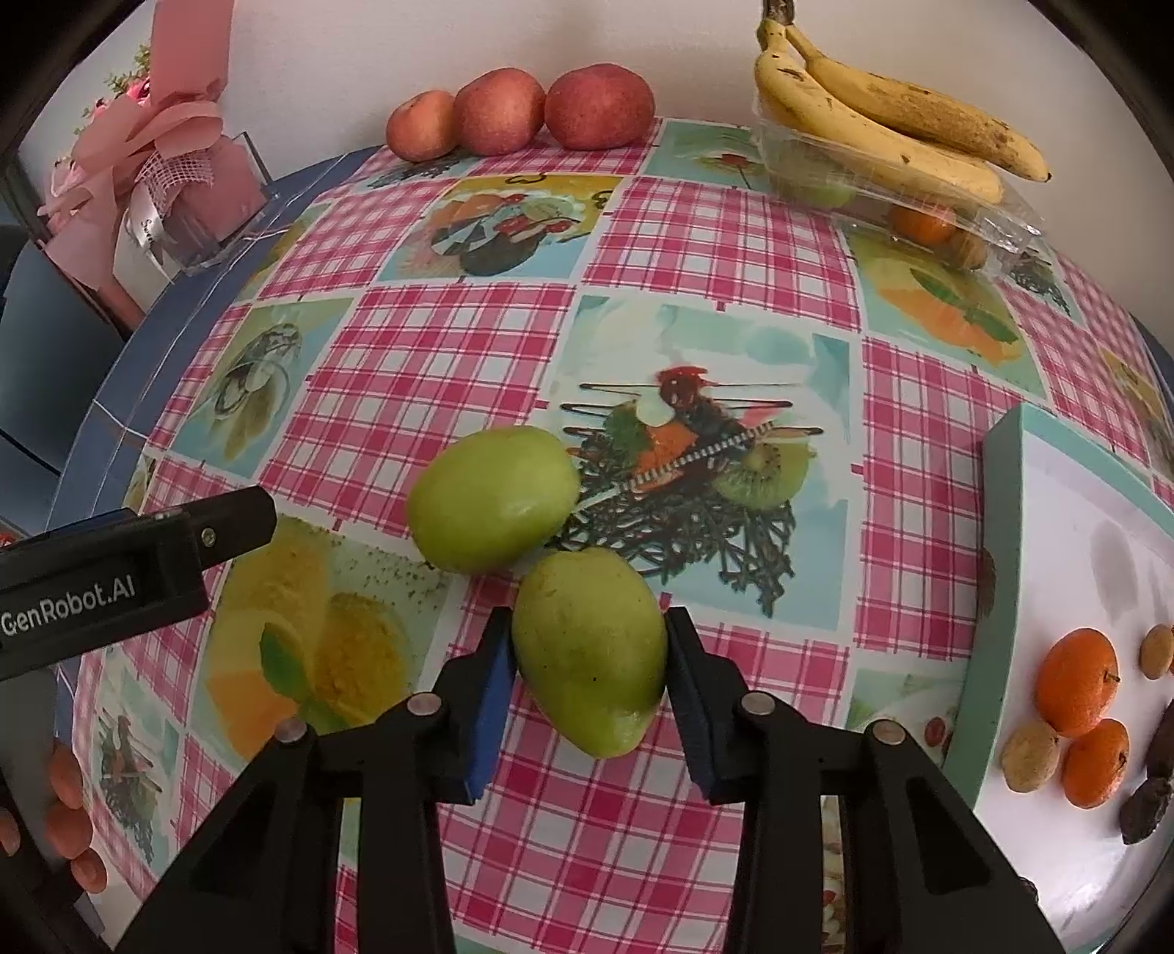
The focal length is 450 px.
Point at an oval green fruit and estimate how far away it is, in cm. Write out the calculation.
Pixel: (495, 494)
Endpoints: (417, 546), (565, 449)
Span in pixels = √((565 - 417)² + (546 - 449)²) = 177 px
True span ≈ 4.9 cm
Distance from the camera = focal length · true span / span in pixels = 450 · 4.9 / 177 = 12.5 cm
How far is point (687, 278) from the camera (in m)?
0.175
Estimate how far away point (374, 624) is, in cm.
14.0
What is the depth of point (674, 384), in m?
0.159
